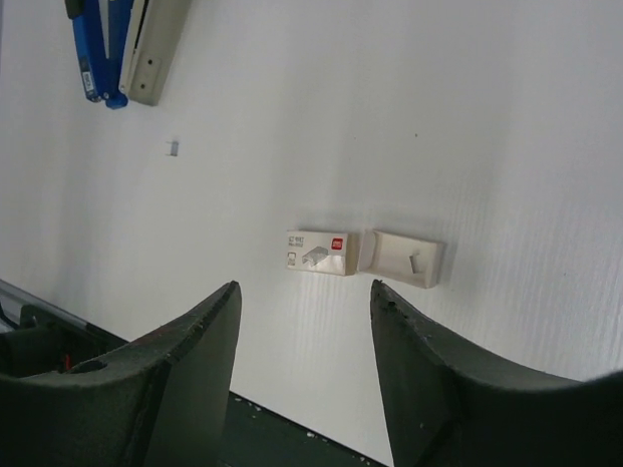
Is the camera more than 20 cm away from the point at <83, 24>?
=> Yes
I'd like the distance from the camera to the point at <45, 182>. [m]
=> 0.540
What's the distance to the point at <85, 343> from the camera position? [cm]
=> 46.9
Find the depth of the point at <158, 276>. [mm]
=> 414
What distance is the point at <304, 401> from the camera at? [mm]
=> 317
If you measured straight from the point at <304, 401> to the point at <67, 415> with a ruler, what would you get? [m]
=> 0.294
